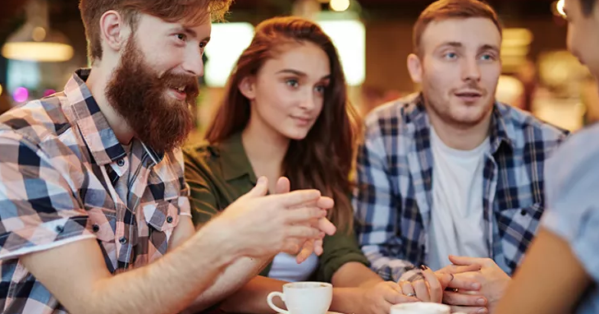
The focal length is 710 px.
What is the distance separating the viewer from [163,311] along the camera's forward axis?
1.40 metres

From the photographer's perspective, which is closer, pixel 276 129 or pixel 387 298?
pixel 387 298

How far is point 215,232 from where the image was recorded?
134cm

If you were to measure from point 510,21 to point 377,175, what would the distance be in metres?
8.98

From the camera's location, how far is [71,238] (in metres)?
1.37

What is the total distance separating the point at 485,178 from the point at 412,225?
301mm

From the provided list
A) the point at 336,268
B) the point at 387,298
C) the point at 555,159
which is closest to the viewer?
the point at 555,159

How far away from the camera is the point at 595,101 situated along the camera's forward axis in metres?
6.17

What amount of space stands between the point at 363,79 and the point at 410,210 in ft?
30.3

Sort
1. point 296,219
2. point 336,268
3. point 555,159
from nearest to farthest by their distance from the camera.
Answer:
point 555,159
point 296,219
point 336,268

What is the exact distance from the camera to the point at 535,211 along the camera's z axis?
92.5 inches

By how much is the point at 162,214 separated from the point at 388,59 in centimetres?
1019

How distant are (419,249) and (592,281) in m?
1.47

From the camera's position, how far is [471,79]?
2379 millimetres

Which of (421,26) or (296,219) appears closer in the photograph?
(296,219)

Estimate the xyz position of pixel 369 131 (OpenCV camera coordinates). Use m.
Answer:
(0.26, -0.10, 2.62)

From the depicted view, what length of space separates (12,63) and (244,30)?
4794 mm

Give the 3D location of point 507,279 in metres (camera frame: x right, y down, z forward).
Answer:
(0.52, 0.31, 1.78)

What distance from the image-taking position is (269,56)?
2.46 meters

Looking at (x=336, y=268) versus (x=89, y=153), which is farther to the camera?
(x=336, y=268)

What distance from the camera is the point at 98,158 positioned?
5.18ft

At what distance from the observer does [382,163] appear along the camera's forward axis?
8.36 feet

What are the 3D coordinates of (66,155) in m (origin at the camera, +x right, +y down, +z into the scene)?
(-0.48, 0.00, 1.48)
